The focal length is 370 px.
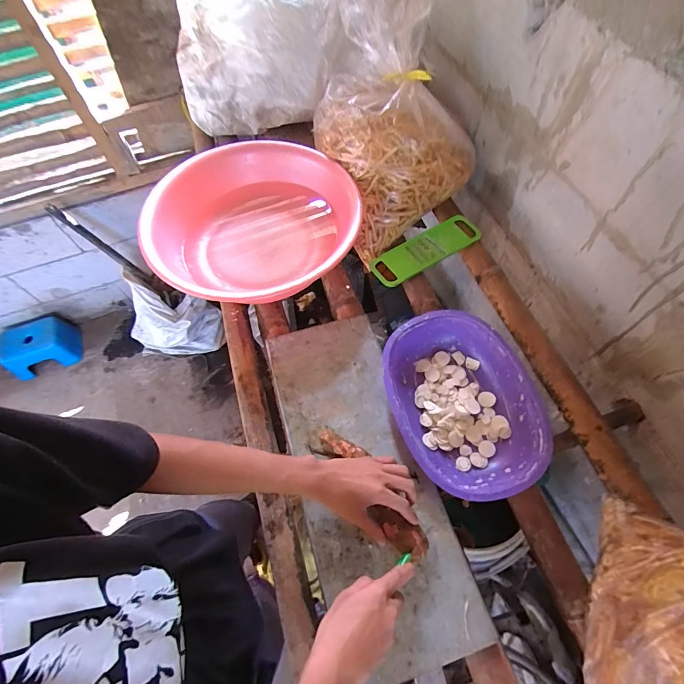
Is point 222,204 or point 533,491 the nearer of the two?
point 533,491

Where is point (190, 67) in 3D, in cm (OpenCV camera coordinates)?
(-35.9, -64.9, 88.0)

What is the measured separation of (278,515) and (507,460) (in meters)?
0.365

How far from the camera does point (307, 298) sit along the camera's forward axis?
111.4cm

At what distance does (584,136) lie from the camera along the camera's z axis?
611mm

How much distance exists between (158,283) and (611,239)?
4.858ft

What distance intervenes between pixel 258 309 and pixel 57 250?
1197 millimetres

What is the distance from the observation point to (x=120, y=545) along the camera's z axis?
35.5 cm

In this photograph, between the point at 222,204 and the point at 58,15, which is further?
the point at 58,15

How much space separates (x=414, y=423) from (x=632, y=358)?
1.309ft

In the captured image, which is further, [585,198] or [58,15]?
[58,15]

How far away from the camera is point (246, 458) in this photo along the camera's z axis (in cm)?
46.6

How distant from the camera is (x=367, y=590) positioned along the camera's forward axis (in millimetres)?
423

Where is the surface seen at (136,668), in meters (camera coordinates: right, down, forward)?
(-0.166, 0.263, 0.301)

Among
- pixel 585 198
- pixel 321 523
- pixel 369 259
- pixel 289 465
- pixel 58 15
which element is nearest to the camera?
pixel 289 465

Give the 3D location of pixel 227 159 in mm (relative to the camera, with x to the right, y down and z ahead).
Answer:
(-248, -394, 804)

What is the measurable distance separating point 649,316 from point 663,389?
0.123 metres

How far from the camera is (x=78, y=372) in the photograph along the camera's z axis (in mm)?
1668

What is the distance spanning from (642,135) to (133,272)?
5.143 feet

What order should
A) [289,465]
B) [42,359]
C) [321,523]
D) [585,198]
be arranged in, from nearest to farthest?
[289,465], [321,523], [585,198], [42,359]

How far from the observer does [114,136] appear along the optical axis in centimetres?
123.2

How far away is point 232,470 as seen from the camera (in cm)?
45.4

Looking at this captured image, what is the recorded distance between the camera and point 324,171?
31.78 inches
